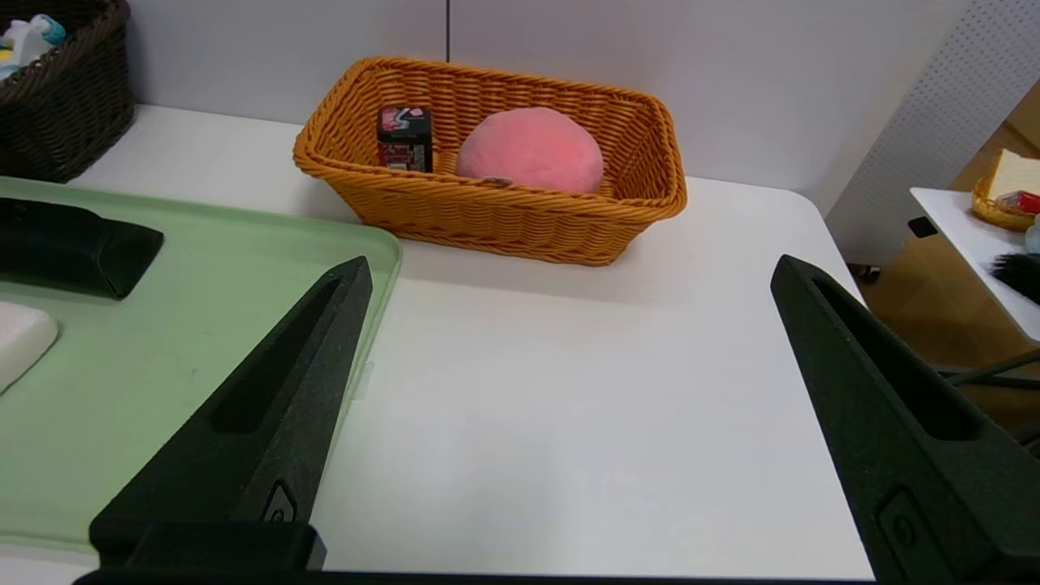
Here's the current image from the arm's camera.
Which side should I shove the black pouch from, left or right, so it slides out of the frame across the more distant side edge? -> Left.
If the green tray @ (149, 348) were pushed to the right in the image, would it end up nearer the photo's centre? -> Yes.
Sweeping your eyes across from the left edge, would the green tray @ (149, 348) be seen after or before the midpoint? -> Before.
